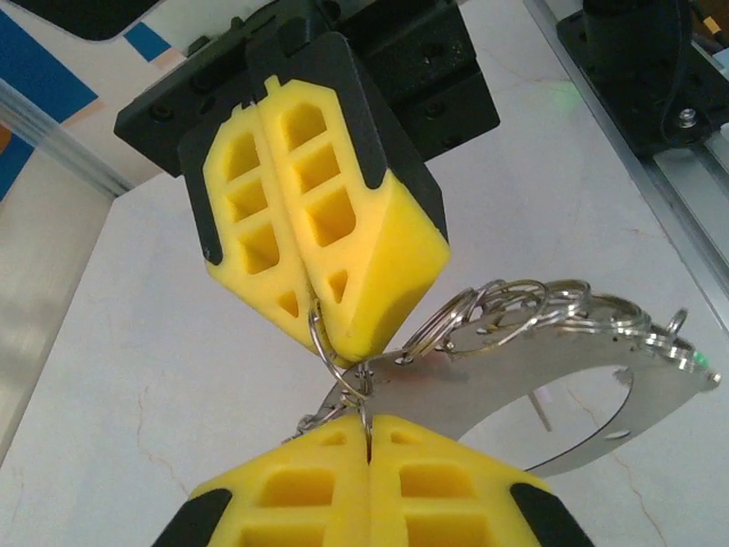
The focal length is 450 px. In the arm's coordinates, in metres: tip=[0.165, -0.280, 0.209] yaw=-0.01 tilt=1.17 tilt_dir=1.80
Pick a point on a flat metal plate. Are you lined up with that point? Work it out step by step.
Flat metal plate: pixel (570, 393)
Spot straight below the gripper: (561, 542)
Offset right in the picture ≈ 0.024 m
Offset up in the picture ≈ 0.074 m
Picture right, in the arm's axes = (cos(yaw), sin(yaw)) = (cos(-0.01), sin(-0.01)) = (1.000, -0.010)
Picture up, in the arm's axes = (-sin(yaw), cos(yaw)) = (0.010, 1.000)
Move = offset right × picture right + offset up × picture up = 0.024 × (1.000, -0.010) + 0.074 × (0.010, 1.000) = (0.025, 0.074) m
Target = tip + move = (0.165, -0.280) + (0.025, 0.074) = (0.190, -0.206) m
Length of the move = √(0.025² + 0.074²) = 0.078 m
Lined up (within 0.02 m)? 0.078 ≥ 0.02, so no
